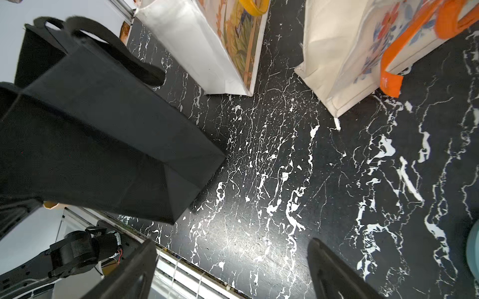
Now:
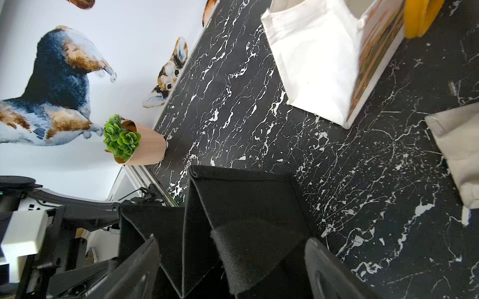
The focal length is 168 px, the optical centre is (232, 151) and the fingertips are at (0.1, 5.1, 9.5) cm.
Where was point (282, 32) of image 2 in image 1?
[160, 25]
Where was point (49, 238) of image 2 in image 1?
out of view
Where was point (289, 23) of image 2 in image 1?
[160, 16]
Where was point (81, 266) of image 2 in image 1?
out of view
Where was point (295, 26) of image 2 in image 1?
[167, 18]
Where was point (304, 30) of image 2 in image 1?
[178, 21]
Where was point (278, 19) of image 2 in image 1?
[149, 13]
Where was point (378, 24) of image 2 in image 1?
[220, 5]
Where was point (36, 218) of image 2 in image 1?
out of view
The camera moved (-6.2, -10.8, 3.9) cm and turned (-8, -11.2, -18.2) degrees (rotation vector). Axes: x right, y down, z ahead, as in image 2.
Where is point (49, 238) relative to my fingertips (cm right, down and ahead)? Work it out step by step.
Match in image 1: out of view, so can't triangulate
Estimated depth ~ 20.4 cm
Right of the camera ~ -22.3 cm
Down from the camera ~ 9.9 cm
Offset = (right, down, depth) - fingertips = (-22.3, 9.9, 20.4) - (0.1, 5.1, 9.5) = (-22.4, 4.8, 10.9) cm
If I closed now, would that point be between the fingertips? no
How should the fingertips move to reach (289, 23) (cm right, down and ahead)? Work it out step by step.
Match in image 1: (160, 16)
Lens distortion: small, but non-square pixels can throw off triangulation
Estimated depth ~ 20.5 cm
Right of the camera ~ 7.0 cm
Down from the camera ~ -14.6 cm
Offset = (right, down, depth) - fingertips = (7.0, -14.6, 20.5) - (0.1, 5.1, 9.5) = (6.9, -19.7, 11.0) cm
If I closed now, would that point be between the fingertips? no
